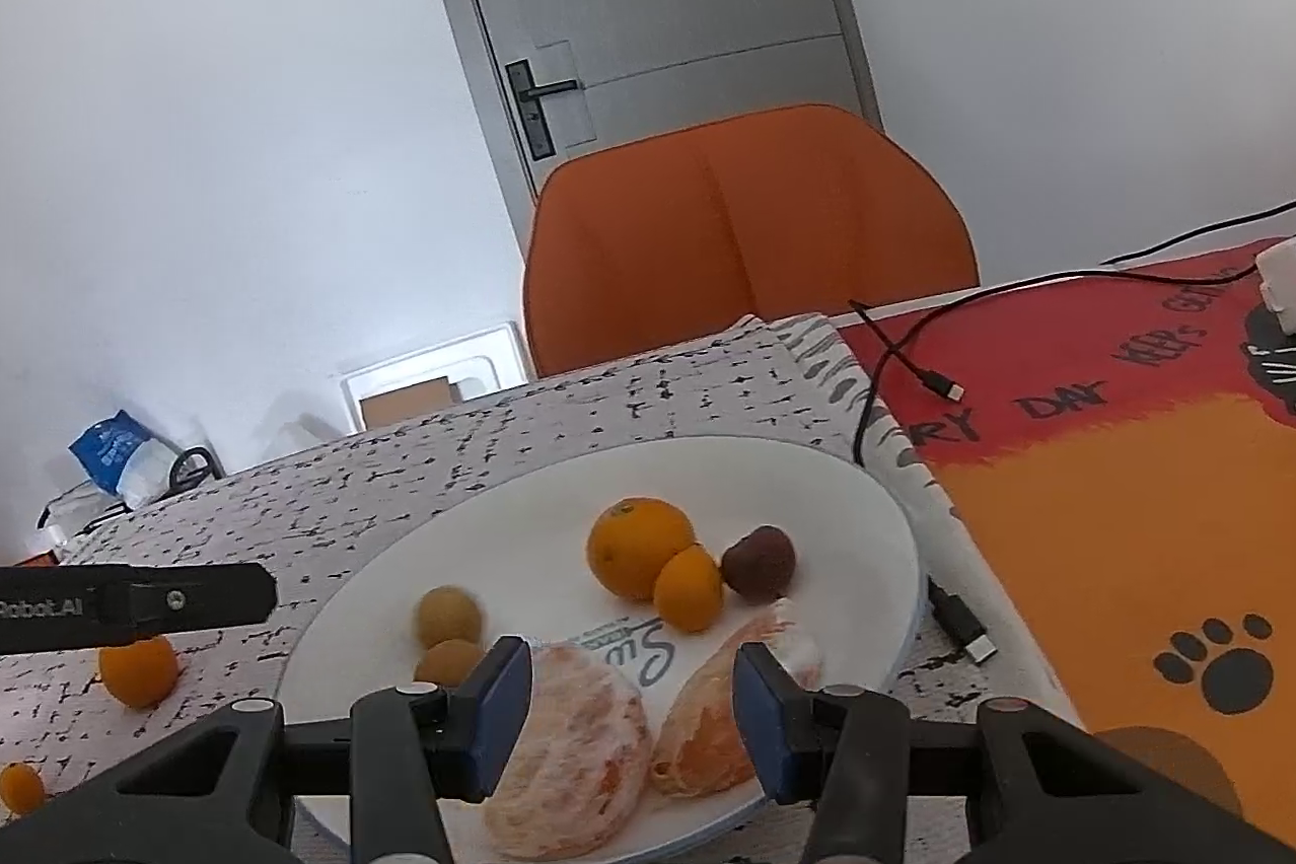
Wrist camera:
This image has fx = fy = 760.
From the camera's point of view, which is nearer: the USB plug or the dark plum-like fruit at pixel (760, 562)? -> The USB plug
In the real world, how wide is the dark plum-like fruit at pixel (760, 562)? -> 1.0 in
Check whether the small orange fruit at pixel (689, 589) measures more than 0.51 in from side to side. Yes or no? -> Yes
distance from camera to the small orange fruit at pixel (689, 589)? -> 9.5 in
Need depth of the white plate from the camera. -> 9.0 in
